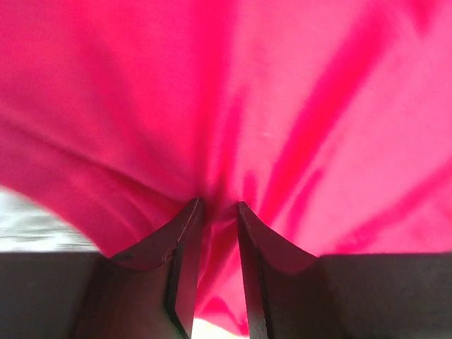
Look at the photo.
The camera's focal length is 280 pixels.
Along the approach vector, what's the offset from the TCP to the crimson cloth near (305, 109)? 24 millimetres
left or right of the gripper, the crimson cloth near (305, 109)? Right
